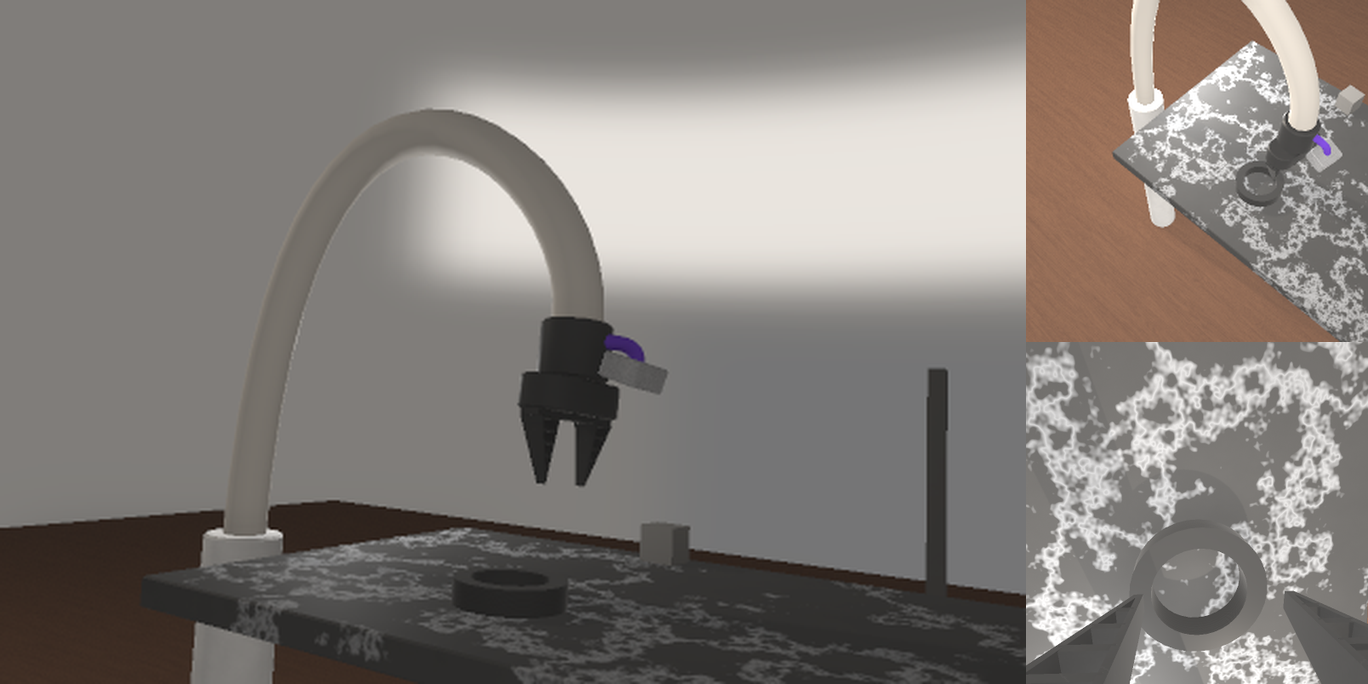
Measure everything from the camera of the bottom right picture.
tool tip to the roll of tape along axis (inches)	4
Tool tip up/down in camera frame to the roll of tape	down
